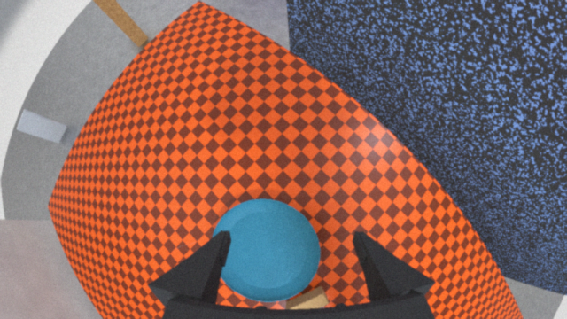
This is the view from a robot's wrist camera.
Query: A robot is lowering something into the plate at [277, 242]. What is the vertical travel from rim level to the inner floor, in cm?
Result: 1.0
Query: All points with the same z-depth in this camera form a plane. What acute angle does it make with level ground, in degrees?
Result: 10
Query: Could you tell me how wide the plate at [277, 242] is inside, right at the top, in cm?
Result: 13.5
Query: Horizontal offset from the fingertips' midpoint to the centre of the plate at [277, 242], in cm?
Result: 5.7
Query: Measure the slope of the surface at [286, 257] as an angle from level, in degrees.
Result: 0
